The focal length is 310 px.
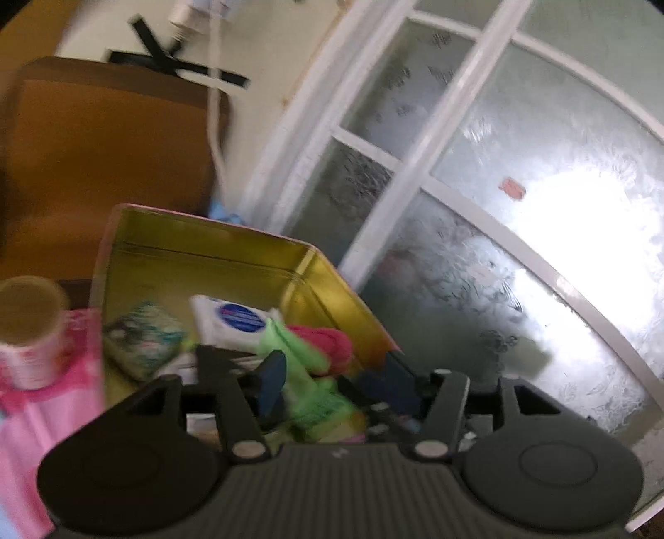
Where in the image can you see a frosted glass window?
(498, 207)

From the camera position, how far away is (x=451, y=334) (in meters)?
0.396

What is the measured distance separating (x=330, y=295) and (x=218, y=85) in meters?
0.359

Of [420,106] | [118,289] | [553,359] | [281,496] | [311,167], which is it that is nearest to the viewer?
[281,496]

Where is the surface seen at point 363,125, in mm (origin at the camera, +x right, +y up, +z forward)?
(34, 257, 460)

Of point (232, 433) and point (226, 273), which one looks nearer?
point (232, 433)

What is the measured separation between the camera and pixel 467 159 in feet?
1.172

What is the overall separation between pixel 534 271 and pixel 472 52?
316 mm

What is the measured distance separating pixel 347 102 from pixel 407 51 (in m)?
0.140

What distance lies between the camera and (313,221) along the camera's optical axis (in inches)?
21.35

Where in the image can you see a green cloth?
(303, 352)

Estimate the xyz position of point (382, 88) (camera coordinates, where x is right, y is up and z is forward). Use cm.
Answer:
(6.5, 31.7, 43.0)

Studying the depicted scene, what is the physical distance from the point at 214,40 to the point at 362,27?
0.841 ft

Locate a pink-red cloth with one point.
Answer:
[328,338]

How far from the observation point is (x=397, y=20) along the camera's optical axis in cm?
38.5

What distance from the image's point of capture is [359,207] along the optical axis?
476 millimetres

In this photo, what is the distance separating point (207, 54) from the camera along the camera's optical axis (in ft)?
1.001

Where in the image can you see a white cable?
(216, 124)

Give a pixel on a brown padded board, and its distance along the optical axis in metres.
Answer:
(103, 166), 0.277 metres

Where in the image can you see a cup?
[29, 327]

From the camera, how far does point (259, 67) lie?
38.0 cm

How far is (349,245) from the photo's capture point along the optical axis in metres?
0.490

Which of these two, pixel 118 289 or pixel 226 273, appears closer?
pixel 118 289
